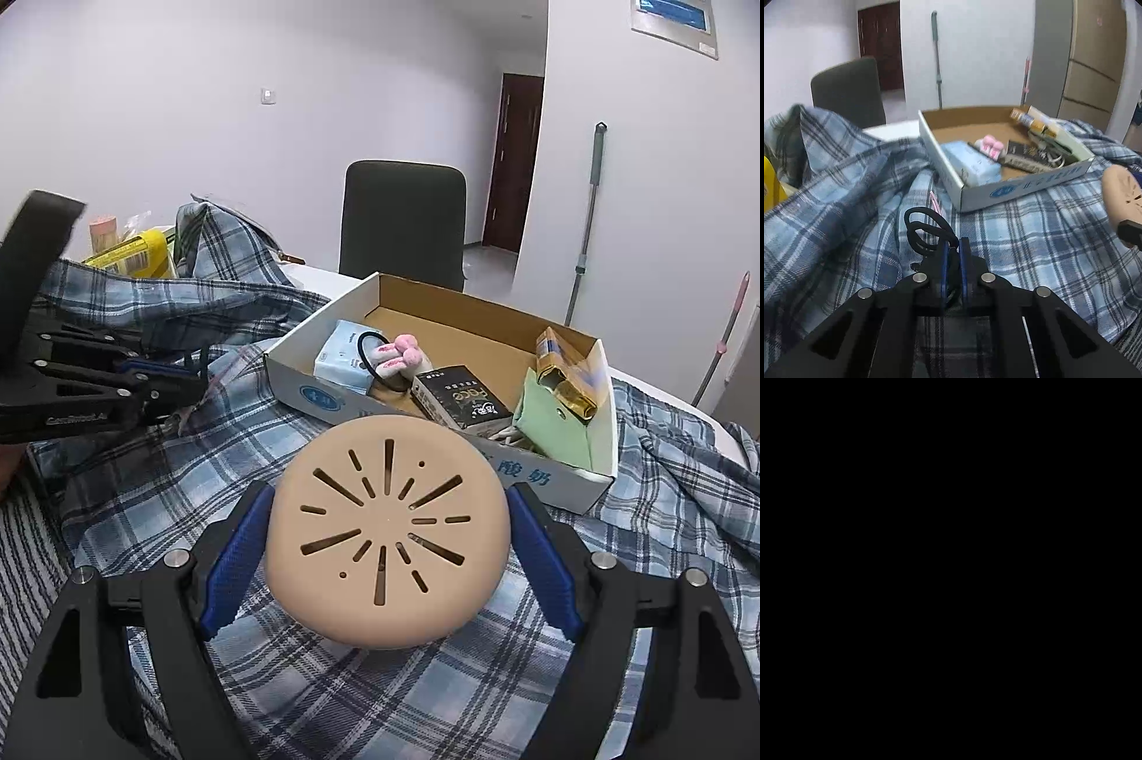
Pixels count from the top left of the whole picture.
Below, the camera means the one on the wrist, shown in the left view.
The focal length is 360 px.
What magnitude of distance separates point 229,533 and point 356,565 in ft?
0.121

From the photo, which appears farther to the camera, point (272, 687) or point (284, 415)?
point (284, 415)

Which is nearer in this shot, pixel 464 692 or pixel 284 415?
pixel 464 692

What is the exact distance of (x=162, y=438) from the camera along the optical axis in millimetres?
217

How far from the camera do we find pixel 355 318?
353 mm

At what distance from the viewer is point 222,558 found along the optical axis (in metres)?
0.075

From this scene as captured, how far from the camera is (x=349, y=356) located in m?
0.263

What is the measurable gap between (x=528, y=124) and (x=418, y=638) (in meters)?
4.289

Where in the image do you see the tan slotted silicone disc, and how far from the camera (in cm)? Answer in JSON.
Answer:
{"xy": [388, 532], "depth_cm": 10.0}

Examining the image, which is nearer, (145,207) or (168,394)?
(168,394)

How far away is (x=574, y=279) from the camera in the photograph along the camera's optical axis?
1139mm

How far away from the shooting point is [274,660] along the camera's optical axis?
11.6cm

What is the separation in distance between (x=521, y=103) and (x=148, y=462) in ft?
14.281

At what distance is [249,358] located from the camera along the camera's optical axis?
0.899ft

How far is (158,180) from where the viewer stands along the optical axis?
116.0 cm

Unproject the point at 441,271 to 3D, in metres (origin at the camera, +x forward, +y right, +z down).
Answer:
(1.087, 0.193, -0.344)

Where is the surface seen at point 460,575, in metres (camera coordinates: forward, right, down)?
(0.088, 0.022, 0.054)

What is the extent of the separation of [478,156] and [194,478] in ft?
12.899
